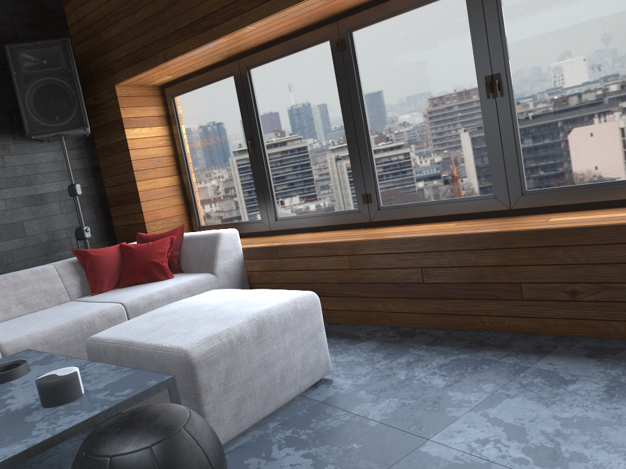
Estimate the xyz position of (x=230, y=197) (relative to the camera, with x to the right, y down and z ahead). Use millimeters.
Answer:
(-699, -303, 4574)

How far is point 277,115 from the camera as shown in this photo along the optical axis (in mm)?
4061

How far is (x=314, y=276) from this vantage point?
3.53 m

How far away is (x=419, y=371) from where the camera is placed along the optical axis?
2.50 metres

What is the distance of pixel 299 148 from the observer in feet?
13.1

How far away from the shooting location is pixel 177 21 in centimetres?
383

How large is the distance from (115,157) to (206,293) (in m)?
2.29

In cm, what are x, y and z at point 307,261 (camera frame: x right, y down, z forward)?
(-3, 18, 354)

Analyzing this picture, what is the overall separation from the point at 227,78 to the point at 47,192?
1771 millimetres

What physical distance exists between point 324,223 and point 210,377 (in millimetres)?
2080

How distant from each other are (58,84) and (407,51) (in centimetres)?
263

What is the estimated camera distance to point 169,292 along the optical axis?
3379 millimetres

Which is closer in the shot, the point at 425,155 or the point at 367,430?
the point at 367,430

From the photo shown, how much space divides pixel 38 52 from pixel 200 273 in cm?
210

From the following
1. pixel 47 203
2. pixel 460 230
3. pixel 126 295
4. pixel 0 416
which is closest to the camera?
pixel 0 416

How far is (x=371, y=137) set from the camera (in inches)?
141

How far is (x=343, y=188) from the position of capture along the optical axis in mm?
3823

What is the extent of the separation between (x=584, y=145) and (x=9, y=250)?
408 centimetres

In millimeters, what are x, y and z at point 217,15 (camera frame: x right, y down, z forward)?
(-628, -1440, 3581)

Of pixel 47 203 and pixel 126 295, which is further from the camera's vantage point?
pixel 47 203

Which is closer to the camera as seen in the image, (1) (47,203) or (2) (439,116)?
(2) (439,116)

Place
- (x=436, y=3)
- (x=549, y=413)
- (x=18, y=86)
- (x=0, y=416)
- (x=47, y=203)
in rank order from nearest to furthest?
(x=0, y=416), (x=549, y=413), (x=436, y=3), (x=18, y=86), (x=47, y=203)

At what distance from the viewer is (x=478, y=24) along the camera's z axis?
2.99 metres
